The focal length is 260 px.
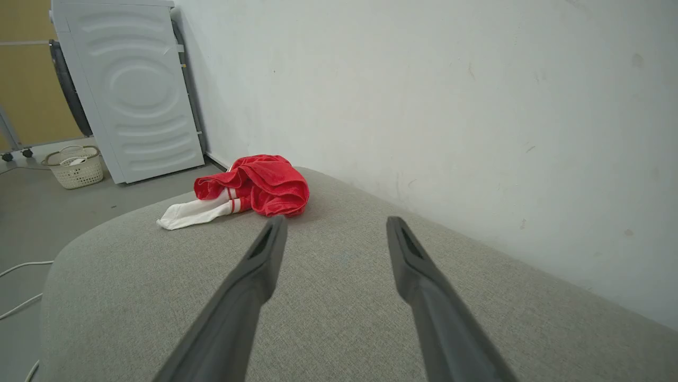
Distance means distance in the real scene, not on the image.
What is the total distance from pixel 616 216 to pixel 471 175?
0.679ft

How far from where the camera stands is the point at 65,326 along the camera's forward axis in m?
0.27

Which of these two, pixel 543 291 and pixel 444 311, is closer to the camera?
pixel 444 311

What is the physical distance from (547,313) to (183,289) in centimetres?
39.4

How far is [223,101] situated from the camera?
130.5 centimetres

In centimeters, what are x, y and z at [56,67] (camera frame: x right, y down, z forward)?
(-133.5, -58.1, 117.2)

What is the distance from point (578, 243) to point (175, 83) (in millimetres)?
1810

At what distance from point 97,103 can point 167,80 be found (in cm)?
35.2

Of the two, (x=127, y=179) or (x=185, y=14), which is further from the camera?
(x=127, y=179)

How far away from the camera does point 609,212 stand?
349 millimetres

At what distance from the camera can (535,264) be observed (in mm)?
446

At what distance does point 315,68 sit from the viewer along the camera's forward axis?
0.72 metres

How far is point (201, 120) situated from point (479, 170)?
1741mm

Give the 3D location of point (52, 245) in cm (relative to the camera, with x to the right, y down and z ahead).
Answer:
(-122.1, 24.1, 106.4)

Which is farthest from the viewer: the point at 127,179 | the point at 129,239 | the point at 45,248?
the point at 127,179

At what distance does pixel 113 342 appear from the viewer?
244 mm

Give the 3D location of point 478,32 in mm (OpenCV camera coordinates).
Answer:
(222, -247, 404)

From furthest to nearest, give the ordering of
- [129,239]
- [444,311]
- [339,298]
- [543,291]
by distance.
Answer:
[129,239], [543,291], [339,298], [444,311]

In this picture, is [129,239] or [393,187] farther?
[393,187]

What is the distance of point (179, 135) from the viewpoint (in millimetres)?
1582

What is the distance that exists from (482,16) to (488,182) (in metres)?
0.27

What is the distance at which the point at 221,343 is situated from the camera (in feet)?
0.20

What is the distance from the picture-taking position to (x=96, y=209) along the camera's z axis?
1338mm
